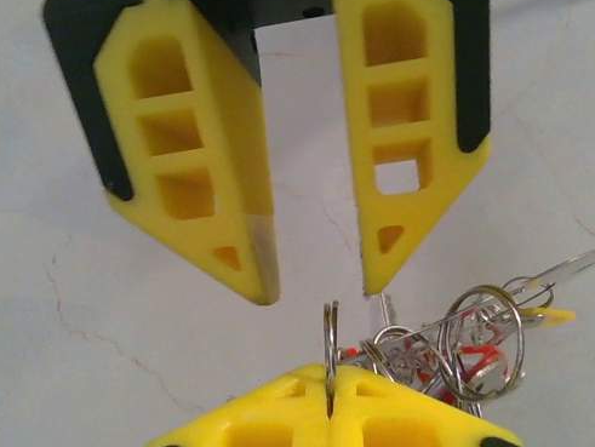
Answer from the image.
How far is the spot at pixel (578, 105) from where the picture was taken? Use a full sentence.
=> The camera sees the spot at pixel (578, 105) at a depth of 271 mm.
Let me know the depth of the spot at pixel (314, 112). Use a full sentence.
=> In this image, the depth of the spot at pixel (314, 112) is roughly 346 mm.
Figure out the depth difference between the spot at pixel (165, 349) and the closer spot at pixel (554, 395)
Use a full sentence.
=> From the viewpoint, the spot at pixel (165, 349) is farther than the spot at pixel (554, 395) by approximately 106 mm.
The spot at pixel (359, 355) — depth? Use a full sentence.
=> The camera is separated from the spot at pixel (359, 355) by 282 mm.
